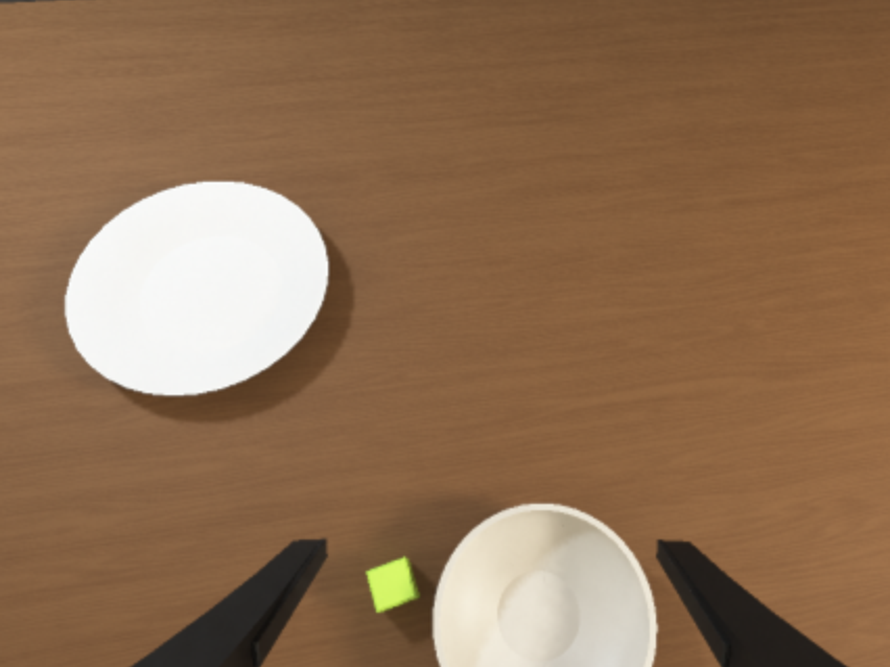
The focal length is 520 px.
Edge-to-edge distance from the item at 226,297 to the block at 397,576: 6.5in
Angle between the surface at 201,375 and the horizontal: 27 degrees
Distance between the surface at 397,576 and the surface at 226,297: 10.4in
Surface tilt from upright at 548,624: 90 degrees
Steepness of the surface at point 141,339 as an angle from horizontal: 21 degrees
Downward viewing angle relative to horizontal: 62 degrees
